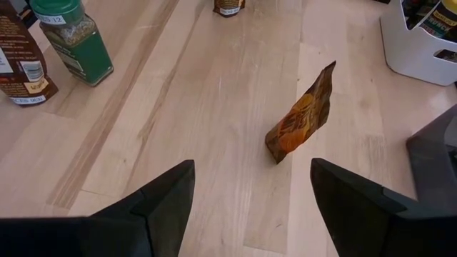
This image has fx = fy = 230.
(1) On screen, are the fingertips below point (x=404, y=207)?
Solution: no
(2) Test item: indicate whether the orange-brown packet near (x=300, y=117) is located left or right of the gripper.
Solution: right
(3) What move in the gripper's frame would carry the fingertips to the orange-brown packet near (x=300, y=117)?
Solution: 0.067 m to the right, 0.021 m down, 0.147 m forward
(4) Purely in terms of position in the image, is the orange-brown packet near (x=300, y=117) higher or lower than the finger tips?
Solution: higher
